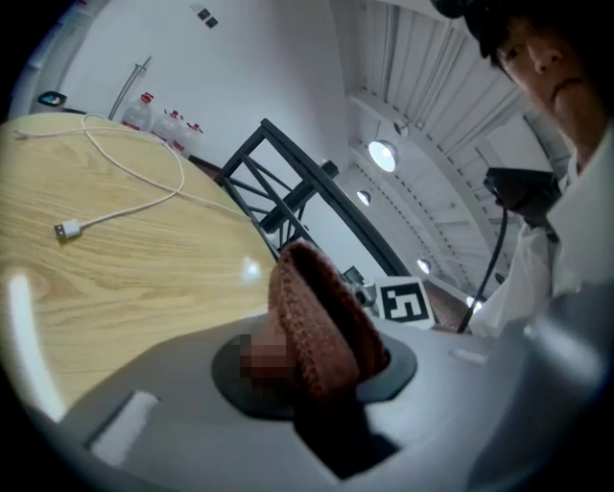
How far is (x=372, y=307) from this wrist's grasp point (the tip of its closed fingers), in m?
0.095

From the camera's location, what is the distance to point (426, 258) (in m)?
3.821

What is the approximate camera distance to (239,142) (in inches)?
69.70

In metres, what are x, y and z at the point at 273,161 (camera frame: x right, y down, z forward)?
(-0.636, -1.440, 2.460)

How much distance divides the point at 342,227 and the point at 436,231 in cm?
261.3

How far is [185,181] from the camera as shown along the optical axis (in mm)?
236

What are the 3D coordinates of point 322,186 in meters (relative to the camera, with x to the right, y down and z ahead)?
(0.058, -0.212, 0.561)

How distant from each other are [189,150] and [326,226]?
10.684 feet

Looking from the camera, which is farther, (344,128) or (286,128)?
(344,128)

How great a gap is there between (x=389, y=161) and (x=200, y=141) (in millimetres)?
2480

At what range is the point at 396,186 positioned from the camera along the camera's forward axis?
3.349m

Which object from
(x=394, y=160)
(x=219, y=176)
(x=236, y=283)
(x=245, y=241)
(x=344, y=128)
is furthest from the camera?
(x=344, y=128)

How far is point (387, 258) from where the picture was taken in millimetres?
511

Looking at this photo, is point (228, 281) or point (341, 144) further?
point (341, 144)

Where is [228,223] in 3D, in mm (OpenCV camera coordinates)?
(-169, -35, 285)

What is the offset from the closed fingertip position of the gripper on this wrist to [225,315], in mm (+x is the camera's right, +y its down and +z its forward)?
(-111, 42, 45)

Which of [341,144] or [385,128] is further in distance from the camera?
[341,144]

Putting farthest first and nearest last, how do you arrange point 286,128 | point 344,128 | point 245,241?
point 344,128 > point 286,128 > point 245,241

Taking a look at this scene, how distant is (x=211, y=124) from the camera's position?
1.286m

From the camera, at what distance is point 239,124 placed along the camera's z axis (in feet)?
5.010

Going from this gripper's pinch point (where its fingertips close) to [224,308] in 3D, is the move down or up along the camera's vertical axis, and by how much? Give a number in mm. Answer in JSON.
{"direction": "down", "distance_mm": 35}

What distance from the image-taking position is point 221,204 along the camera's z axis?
0.302 m

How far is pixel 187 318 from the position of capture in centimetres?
11.4

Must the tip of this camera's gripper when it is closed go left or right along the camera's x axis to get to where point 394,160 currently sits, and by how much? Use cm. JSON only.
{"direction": "right", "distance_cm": 110.1}

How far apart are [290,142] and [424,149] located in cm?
243.7

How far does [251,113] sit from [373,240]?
2.190 meters

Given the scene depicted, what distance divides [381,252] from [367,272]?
352.7 centimetres
